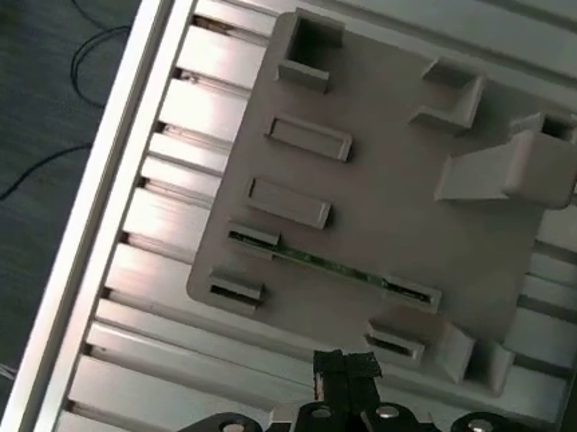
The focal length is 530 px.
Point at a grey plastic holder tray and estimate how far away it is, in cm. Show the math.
Pixel: (391, 179)
Endpoints: (233, 149), (530, 250)
Size in the image = √((530 - 233)² + (250 - 149)²) = 314 px
True size ≈ 21.5 cm
Distance = focal length × true size / size in the image = 530 × 21.5 / 314 = 36.3 cm
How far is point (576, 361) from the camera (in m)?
0.357
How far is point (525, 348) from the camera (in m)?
0.368
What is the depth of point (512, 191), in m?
0.229
